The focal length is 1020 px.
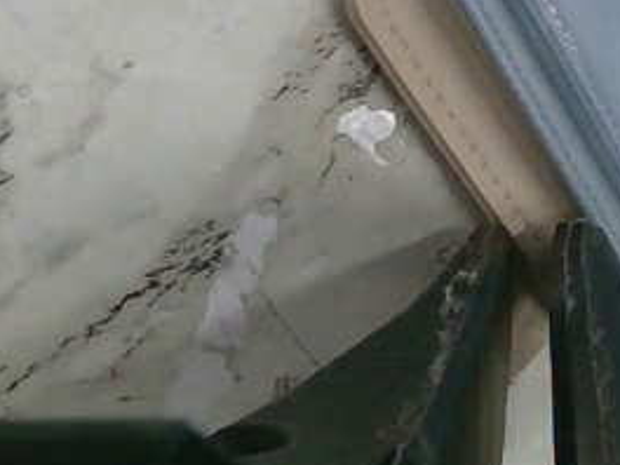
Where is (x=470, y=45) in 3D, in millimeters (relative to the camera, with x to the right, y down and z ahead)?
(22, -26, 140)

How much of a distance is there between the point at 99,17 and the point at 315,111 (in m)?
0.029

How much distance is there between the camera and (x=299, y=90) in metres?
0.140

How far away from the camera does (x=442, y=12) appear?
13.8cm

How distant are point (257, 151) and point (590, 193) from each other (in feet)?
0.153

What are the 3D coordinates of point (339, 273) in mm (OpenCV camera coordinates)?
(4, 6, 148)

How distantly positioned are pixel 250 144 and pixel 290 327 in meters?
0.026

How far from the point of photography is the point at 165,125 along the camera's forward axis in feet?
0.449

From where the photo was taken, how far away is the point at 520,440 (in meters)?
0.163

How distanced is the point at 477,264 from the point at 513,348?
0.038 m

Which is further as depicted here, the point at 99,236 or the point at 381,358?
the point at 99,236

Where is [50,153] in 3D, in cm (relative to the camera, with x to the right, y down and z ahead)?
(-3.0, -1.0, 13.4)

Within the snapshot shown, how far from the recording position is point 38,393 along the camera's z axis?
0.463ft

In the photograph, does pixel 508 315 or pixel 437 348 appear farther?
pixel 508 315

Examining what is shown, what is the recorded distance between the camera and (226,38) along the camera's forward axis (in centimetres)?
13.6

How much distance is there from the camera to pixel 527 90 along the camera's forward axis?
13.7 cm

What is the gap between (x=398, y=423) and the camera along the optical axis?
0.265 feet

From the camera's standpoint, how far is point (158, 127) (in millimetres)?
137

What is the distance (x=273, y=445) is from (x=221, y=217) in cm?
6.7
